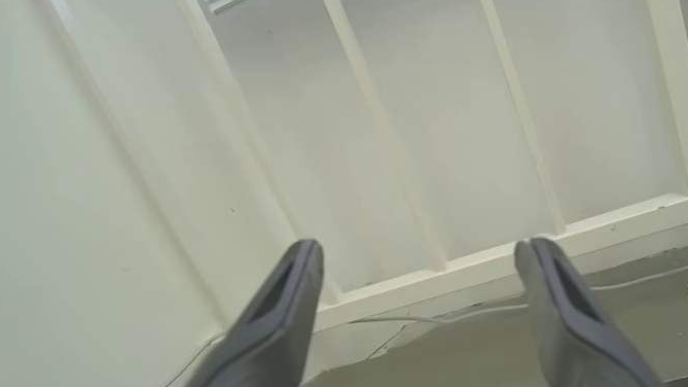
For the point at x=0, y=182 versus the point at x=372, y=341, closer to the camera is the point at x=0, y=182.
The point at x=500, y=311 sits 928 millimeters from the camera.
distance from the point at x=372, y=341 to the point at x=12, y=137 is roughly 726 millimeters
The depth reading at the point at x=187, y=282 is 907 millimeters.
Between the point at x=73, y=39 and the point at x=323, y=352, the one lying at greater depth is the point at x=323, y=352.
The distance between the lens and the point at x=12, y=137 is 794 millimeters.
